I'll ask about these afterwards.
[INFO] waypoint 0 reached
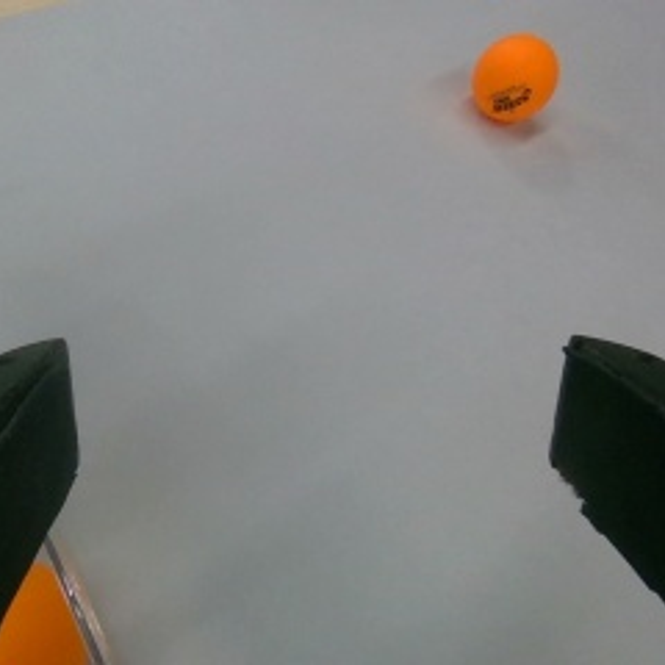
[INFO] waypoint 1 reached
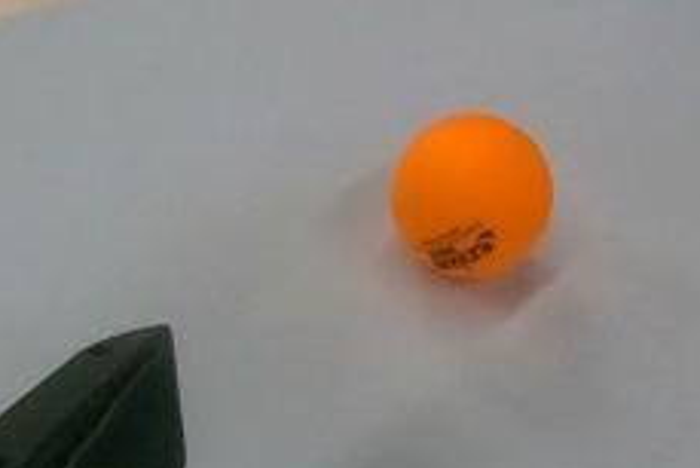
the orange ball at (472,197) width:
3.8 centimeters
